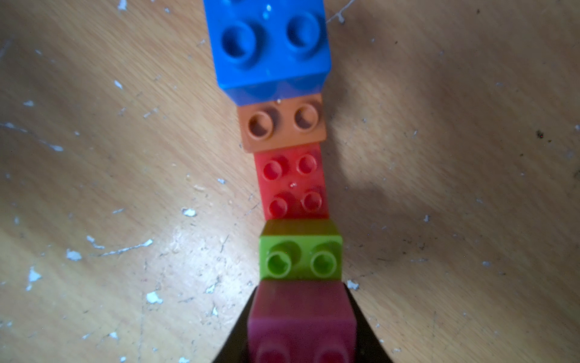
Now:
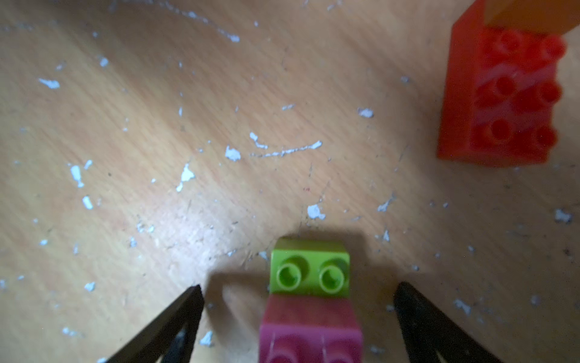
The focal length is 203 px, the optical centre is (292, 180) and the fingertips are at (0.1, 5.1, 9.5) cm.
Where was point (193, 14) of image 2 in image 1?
[11, 125]
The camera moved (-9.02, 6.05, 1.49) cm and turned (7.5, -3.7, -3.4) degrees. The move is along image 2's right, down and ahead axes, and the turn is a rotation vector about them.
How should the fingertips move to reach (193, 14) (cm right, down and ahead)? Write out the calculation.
Same point in image 1: (11, 125)
Lens distortion: small
Corrected for the turn = (11, 125) rotated by (-7.5, 3.7, 3.4) degrees = (56, 142)
Shift in x = 56 - 193 = -137 px
Pixels from centre = 56 - 292 = -236 px
Depth = (focal length × move right - pixels from centre × move ahead) / shift = (203 × (-9.02) - (-236) × 1.49) / (-137) = (-1831.06 - (-351.64)) / (-137) = -1479.42 / (-137) = 10.8 cm
Right of the camera ≈ -5.3 cm
Down from the camera ≈ -8.2 cm
Offset = (right, down, depth) - fingertips = (-5.3, -8.2, 10.8) - (0.1, 5.1, 9.5) = (-5.4, -13.3, 1.3) cm
Would closing now pinch that exact spot? no
